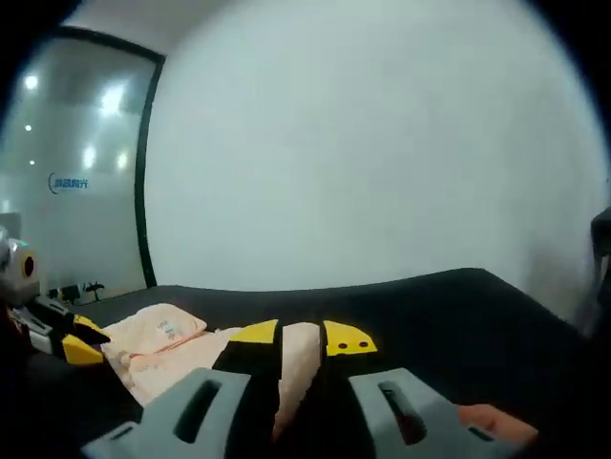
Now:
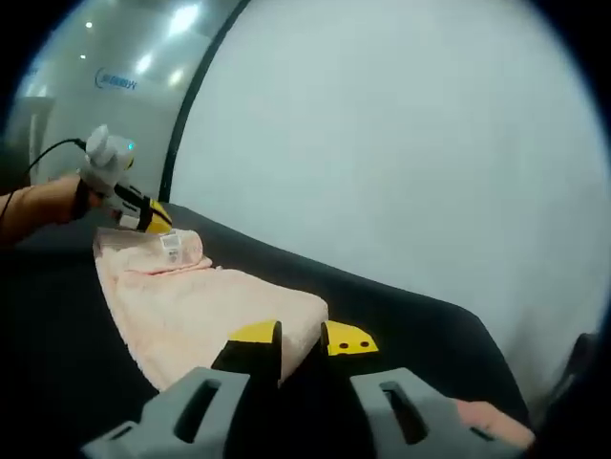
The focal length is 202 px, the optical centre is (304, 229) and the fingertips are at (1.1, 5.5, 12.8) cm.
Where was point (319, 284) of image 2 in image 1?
[320, 311]
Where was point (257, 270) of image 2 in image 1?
[255, 320]
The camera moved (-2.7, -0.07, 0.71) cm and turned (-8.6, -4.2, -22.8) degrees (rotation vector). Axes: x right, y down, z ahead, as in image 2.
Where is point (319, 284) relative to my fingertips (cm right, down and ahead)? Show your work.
In image 1: (320, 311)
Lens distortion: too large to triangulate
Depth by eye ≈ 33.5 cm
Right of the camera ≈ 2.5 cm
Down from the camera ≈ 9.4 cm
Offset = (right, down, depth) - fingertips = (2.5, 9.4, 33.5) - (1.1, 5.5, 12.8) = (1.4, 3.9, 20.7) cm
If I closed now, would that point be between the fingertips? no
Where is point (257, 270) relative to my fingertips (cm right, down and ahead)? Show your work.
In image 1: (255, 320)
Lens distortion: small
With the camera's turn undone = (255, 320) rotated by (8.6, 4.2, 22.8) degrees = (248, 264)
Shift in x = 248 - 257 = -9 px, too small to triangulate
Depth by eye ≈ 33.4 cm
Right of the camera ≈ -8.1 cm
Down from the camera ≈ 7.0 cm
Offset = (right, down, depth) - fingertips = (-8.1, 7.0, 33.4) - (1.1, 5.5, 12.8) = (-9.2, 1.5, 20.6) cm
If I closed now, would that point be between the fingertips? no
